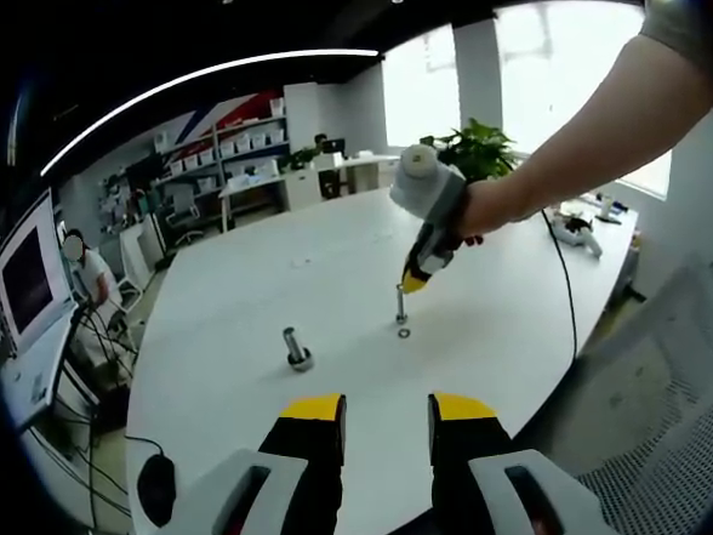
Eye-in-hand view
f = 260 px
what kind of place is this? it looks like an office or workshop with desks, shelves and big windows.
So how far away from us is the surface at [495, 94] in this picture, in feet? approximately 6.3 ft
Estimate the real-world distance between the large white oval table at [501, 337] and the spot at [401, 306]. I need it in feet. approximately 0.6 ft
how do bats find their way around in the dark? most bats use echolocation, making high sounds and listening for the echoes.
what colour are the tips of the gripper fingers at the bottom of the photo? yellow
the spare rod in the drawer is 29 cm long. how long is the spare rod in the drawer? 29 cm
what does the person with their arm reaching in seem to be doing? they're using a hand-held gripper to handle a small metal bolt-like part.
